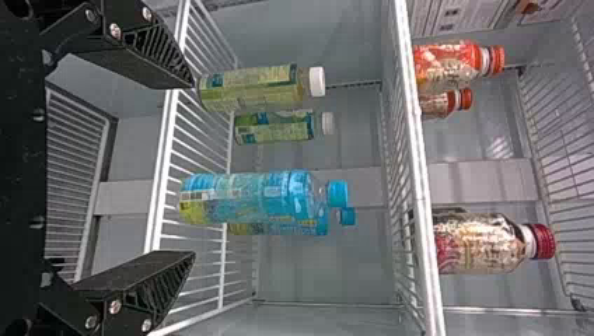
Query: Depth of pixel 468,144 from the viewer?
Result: It's roughly 64.3 cm from the lens.
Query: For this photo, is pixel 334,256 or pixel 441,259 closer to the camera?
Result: I'd say pixel 441,259.
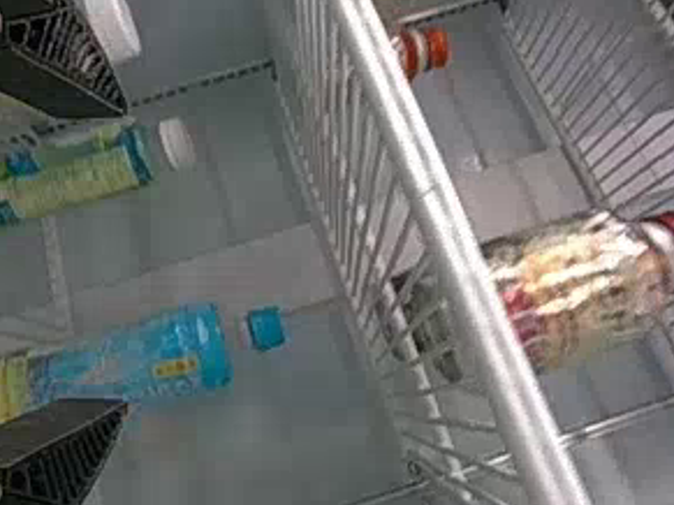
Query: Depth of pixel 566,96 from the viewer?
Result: It's roughly 55.4 cm from the lens.
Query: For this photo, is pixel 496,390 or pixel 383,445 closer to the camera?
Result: I'd say pixel 496,390.
